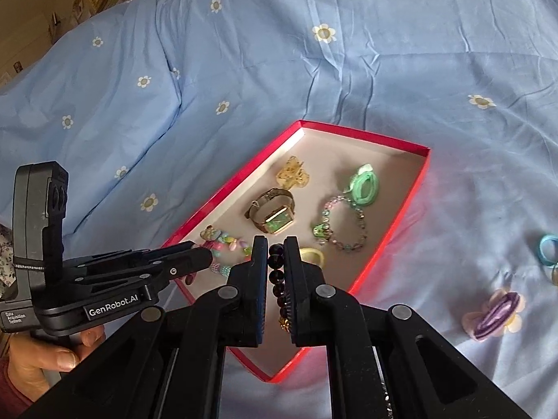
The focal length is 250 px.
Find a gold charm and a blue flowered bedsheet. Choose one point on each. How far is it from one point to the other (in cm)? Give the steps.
Gold charm: at (293, 175), depth ≈ 30.6 cm
Blue flowered bedsheet: at (453, 46), depth ≈ 31.5 cm
Offset in the image plane ≈ 38.0 cm
Depth offset = 31.5 - 30.6 = 0.9 cm
Total distance = √(offset in the image plane² + depth offset²) = √(38.0² + 0.9²) = 38.0 cm
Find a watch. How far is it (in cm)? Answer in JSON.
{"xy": [282, 217], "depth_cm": 27.3}
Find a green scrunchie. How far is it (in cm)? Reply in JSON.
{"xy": [365, 179], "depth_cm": 27.6}
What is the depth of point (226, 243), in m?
0.284
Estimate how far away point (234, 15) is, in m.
0.534
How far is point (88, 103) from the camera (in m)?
0.626
